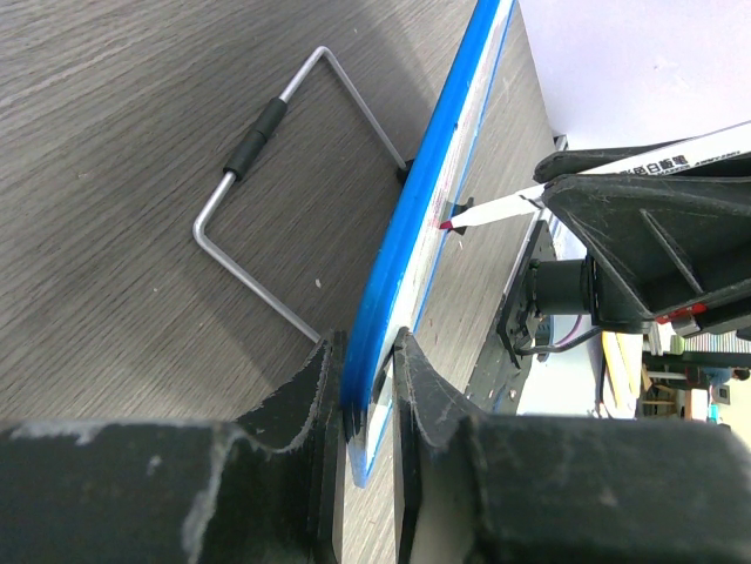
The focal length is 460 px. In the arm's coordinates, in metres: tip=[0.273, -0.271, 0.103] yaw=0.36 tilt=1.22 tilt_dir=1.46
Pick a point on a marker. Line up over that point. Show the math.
Marker: pixel (731, 141)
Spot straight below the gripper: (207, 340)
Offset right in the image ≈ 0.095 m
Offset up in the image ≈ 0.072 m
Image right, in the arm's axes = (cos(yaw), sin(yaw)) = (cos(0.36), sin(0.36)) = (0.936, 0.352)
Image up, in the arm's axes = (-sin(yaw), cos(yaw)) = (-0.352, 0.936)
Move = offset right × image right + offset up × image up = 0.095 × (0.936, 0.352) + 0.072 × (-0.352, 0.936) = (0.064, 0.101) m
New position = tip + move = (0.273, -0.271) + (0.064, 0.101) = (0.337, -0.170) m
Length of the move = √(0.064² + 0.101²) = 0.120 m
Already lined up (within 0.02 m)? 0.120 ≥ 0.02, so no
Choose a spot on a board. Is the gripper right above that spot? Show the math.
Board: pixel (397, 288)
Spot straight below the gripper: (207, 340)
Offset right in the image ≈ -0.035 m, ignoring height (the point only appears right of the landing spot because of the viewpoint)
Offset up in the image ≈ 0.011 m
Image right, in the arm's axes = (cos(yaw), sin(yaw)) = (cos(0.36), sin(0.36)) = (0.936, 0.352)
Image up, in the arm's axes = (-sin(yaw), cos(yaw)) = (-0.352, 0.936)
Move = offset right × image right + offset up × image up = -0.035 × (0.936, 0.352) + 0.011 × (-0.352, 0.936) = (-0.037, -0.002) m
New position = tip + move = (0.273, -0.271) + (-0.037, -0.002) = (0.236, -0.273) m
Length of the move = √((-0.037)² + (-0.002)²) = 0.037 m
Lined up (within 0.02 m)? 0.037 ≥ 0.02, so no
